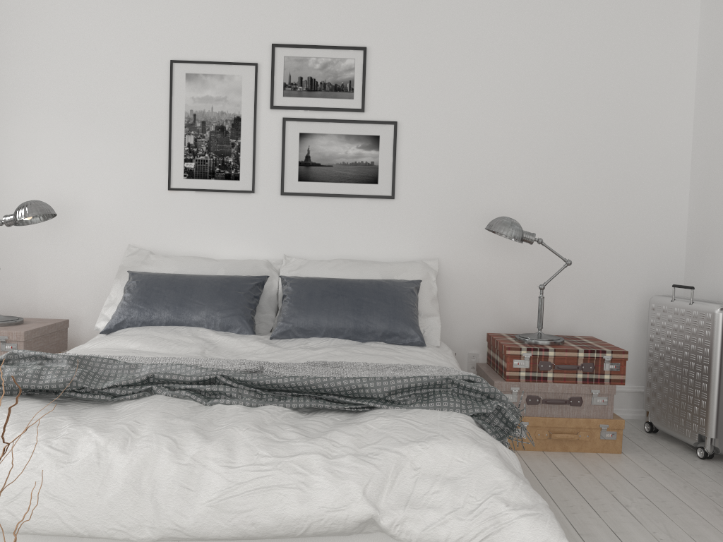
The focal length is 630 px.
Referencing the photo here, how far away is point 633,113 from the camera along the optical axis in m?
3.96

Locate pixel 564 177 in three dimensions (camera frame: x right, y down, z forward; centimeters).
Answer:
(129, -59, 397)

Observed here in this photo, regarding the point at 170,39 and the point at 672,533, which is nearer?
the point at 672,533

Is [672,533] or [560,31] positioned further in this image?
[560,31]

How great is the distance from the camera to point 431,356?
313 cm

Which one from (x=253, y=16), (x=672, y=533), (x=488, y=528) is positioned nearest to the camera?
(x=488, y=528)

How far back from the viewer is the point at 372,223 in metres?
3.98

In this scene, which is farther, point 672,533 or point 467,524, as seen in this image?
point 672,533

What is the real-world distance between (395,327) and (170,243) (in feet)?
5.30

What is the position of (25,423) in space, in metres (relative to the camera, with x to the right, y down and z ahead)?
(-1.00, 0.45, 1.86)

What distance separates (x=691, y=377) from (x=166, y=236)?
3.18 meters

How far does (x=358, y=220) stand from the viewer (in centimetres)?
398

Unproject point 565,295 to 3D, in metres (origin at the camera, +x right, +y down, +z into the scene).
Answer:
(1.31, 0.16, 4.01)

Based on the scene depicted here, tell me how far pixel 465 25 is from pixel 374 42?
58cm

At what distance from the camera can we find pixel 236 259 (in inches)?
157

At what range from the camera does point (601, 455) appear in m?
3.30

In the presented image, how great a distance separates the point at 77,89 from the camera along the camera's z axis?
393 cm

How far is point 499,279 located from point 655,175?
1186 mm

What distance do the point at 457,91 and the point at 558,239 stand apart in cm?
114

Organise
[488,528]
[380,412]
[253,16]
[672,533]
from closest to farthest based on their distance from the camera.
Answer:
[488,528], [380,412], [672,533], [253,16]

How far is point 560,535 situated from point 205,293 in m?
2.33

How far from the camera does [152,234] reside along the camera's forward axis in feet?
13.0

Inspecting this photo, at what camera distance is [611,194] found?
13.1ft
